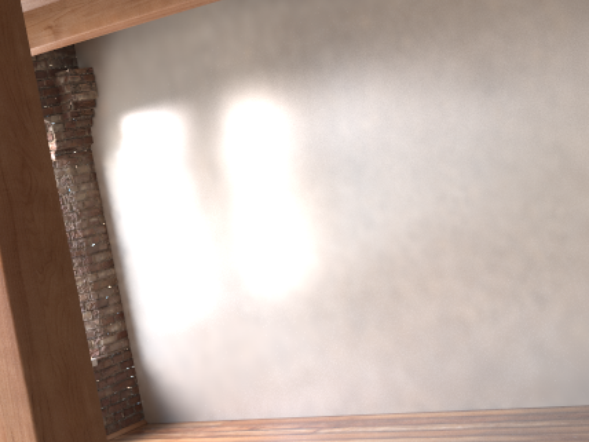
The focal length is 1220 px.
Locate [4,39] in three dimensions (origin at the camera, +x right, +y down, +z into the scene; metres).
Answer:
(-1.01, -0.64, 4.39)

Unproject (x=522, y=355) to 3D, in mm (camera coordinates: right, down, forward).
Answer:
(1590, 944, 8536)

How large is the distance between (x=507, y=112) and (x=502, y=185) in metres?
0.51

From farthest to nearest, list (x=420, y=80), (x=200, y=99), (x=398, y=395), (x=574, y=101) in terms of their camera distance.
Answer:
(x=200, y=99)
(x=398, y=395)
(x=420, y=80)
(x=574, y=101)

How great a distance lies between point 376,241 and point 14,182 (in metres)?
5.05

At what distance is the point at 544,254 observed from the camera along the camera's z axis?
27.2ft

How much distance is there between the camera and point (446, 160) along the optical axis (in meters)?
8.64

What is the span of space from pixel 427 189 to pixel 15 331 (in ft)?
16.0

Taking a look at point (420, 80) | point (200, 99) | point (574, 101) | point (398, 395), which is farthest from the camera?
point (200, 99)

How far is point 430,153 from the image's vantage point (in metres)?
8.71

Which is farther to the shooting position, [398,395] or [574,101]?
[398,395]

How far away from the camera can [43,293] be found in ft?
14.5

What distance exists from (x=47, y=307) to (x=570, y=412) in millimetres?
4756

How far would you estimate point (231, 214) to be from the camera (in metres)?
10.0

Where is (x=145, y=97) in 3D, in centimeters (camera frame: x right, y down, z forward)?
(-125, -105, 1040)

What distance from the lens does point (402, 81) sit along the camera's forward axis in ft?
28.7

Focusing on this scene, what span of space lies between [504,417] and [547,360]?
492mm

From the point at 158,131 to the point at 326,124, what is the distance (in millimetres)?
1765

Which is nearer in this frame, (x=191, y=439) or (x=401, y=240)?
(x=401, y=240)

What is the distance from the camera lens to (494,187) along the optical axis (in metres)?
8.43

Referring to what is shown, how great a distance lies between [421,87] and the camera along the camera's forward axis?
8.66 m

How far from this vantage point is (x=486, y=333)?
8.69 m

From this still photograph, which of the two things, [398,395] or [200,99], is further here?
[200,99]
